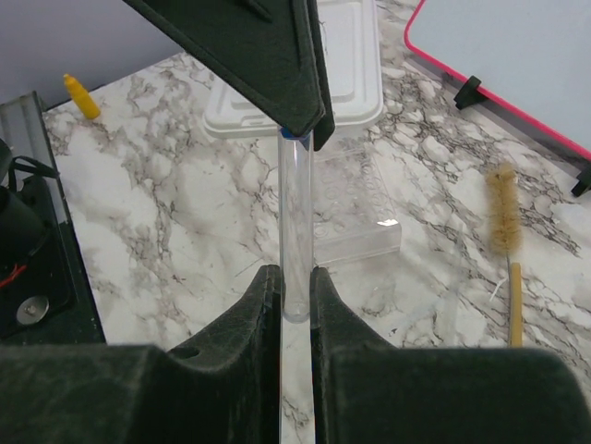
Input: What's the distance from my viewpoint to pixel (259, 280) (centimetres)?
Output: 12.5 centimetres
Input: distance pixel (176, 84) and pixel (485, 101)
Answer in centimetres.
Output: 39.9 centimetres
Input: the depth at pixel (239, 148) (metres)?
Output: 0.465 metres
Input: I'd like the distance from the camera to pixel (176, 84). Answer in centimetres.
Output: 55.9 centimetres
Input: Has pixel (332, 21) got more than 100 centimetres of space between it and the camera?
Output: no
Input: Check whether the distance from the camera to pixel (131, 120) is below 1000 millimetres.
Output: yes
